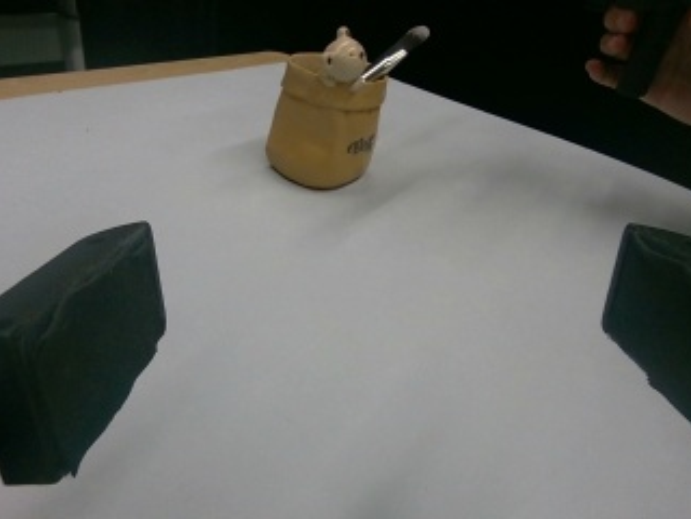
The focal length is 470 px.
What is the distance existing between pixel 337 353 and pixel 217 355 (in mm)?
55

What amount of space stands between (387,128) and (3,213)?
13.37 inches

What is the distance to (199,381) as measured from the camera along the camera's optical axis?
196mm

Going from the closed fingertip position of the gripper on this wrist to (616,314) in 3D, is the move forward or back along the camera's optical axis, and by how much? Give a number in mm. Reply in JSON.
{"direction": "back", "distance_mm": 29}

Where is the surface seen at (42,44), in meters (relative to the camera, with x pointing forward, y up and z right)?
(1.507, 0.693, -0.977)

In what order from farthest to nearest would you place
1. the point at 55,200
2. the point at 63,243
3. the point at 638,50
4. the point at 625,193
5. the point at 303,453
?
1. the point at 625,193
2. the point at 638,50
3. the point at 55,200
4. the point at 63,243
5. the point at 303,453

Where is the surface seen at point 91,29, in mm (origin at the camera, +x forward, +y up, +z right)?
(1596, 785, -865)

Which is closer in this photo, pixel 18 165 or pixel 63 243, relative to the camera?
pixel 63 243

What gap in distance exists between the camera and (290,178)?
0.346 m

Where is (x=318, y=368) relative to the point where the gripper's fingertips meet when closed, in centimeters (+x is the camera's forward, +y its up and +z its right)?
(10.1, -4.7, -2.3)

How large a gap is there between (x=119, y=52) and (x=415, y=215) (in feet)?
5.491

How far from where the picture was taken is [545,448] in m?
0.201

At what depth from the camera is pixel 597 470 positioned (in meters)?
0.197

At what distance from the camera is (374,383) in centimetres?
21.2

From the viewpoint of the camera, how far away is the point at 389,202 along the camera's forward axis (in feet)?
1.165

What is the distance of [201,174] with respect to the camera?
13.17 inches

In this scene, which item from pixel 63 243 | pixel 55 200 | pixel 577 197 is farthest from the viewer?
pixel 577 197

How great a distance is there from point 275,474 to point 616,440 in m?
0.155

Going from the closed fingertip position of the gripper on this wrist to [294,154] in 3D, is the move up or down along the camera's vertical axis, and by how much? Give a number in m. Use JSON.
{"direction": "up", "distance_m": 0.076}

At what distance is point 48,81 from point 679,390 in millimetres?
553

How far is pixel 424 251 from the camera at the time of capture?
1.008ft

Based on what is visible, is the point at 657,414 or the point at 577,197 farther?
the point at 577,197

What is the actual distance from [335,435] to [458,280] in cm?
13.9

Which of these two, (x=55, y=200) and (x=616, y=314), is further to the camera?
(x=55, y=200)

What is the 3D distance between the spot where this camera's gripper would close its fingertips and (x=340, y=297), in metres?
0.146

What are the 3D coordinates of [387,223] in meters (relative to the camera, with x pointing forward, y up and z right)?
(0.327, 0.025, 0.029)

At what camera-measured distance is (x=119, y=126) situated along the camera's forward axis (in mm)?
368
